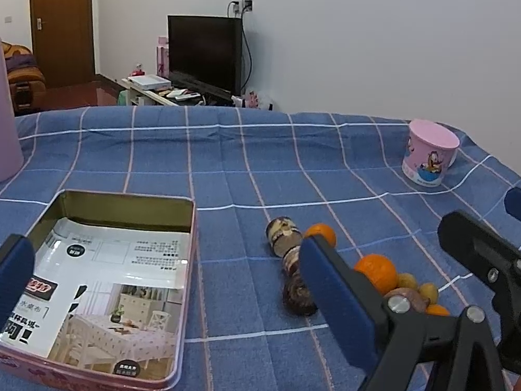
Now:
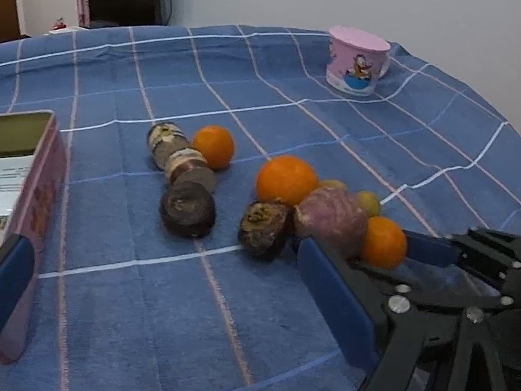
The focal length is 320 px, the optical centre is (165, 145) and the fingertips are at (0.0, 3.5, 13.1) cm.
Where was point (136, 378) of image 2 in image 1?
out of view
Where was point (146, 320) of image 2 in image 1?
[273, 376]
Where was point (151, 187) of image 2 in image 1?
[270, 272]
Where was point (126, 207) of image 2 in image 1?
[253, 288]
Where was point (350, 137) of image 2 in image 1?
[420, 231]
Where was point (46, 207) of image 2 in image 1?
[190, 284]
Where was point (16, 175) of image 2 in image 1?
[152, 249]
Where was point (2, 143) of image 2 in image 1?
[133, 216]
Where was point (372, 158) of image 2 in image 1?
[436, 251]
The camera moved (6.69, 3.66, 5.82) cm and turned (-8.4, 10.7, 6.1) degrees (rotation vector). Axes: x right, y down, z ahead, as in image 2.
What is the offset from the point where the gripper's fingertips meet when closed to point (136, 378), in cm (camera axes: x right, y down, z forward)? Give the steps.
Same point in image 1: out of view, so can't triangulate
Depth ≈ 12.3 cm
Right of the camera ≈ -1.4 cm
Down from the camera ≈ 11.1 cm
From the fingertips = (right, down, depth) − fingertips = (-1.4, 11.1, 12.3) − (0.0, 3.5, 13.1) = (-1.4, 7.6, -0.8) cm
Between the fingers? no
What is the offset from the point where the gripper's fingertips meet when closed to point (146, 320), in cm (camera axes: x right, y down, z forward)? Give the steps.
Same point in image 1: (273, 376)
Lens distortion: too large to triangulate
Depth ≈ 15.2 cm
Right of the camera ≈ -1.0 cm
Down from the camera ≈ 9.3 cm
From the fingertips = (right, down, depth) − fingertips = (-1.0, 9.3, 15.2) − (0.0, 3.5, 13.1) = (-1.0, 5.8, 2.1) cm
Between the fingers? no
